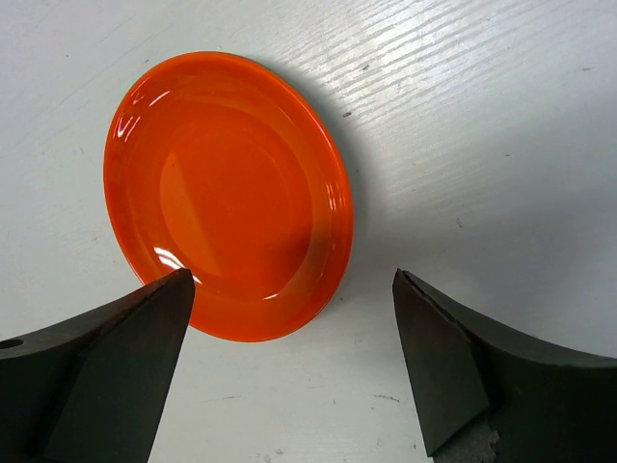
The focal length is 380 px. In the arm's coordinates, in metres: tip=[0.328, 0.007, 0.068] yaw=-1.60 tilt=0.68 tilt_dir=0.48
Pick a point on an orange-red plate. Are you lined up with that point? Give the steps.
Orange-red plate: at (227, 193)
Spot straight below the gripper: (327, 247)
Gap right in the image ≈ -0.062 m
Gap up in the image ≈ 0.020 m
Image right, in the arm's axes = (cos(yaw), sin(yaw)) = (cos(-1.60), sin(-1.60)) = (-0.029, -1.000)
Image up, in the arm's axes = (-sin(yaw), cos(yaw)) = (1.000, -0.029)
Move = gap right × image right + gap up × image up = -0.062 × (-0.029, -1.000) + 0.020 × (1.000, -0.029) = (0.022, 0.061) m
Target = tip + move = (0.328, 0.007) + (0.022, 0.061) = (0.350, 0.068) m
Distance to move = √(0.022² + 0.061²) = 0.065 m
Lined up (within 0.02 m)? 0.065 ≥ 0.02, so no
